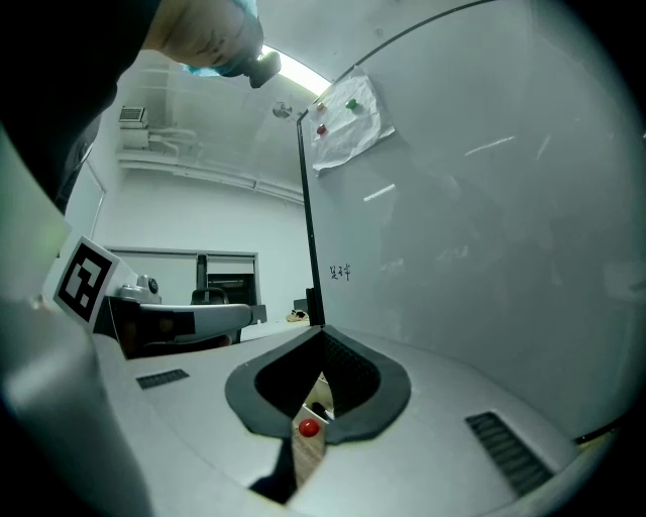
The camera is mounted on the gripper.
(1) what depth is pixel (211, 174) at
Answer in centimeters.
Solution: 168.1cm
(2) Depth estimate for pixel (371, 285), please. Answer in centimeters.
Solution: 23.3cm
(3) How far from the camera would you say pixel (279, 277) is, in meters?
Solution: 2.304m
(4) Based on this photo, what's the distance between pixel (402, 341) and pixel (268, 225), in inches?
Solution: 97.7in
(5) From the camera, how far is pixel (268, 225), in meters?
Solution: 2.375m
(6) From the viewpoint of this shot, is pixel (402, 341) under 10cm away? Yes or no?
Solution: No
